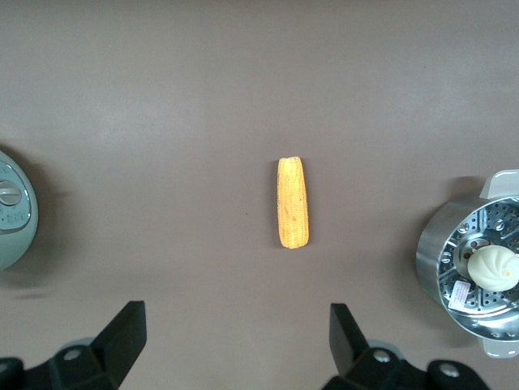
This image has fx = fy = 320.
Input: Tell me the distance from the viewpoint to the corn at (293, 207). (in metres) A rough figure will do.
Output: roughly 0.52 metres
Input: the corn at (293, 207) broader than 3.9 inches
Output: nope
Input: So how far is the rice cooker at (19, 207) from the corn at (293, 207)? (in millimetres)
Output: roughly 449 millimetres
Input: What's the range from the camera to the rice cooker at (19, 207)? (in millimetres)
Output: roughly 509 millimetres
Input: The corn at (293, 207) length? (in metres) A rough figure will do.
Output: roughly 0.15 metres
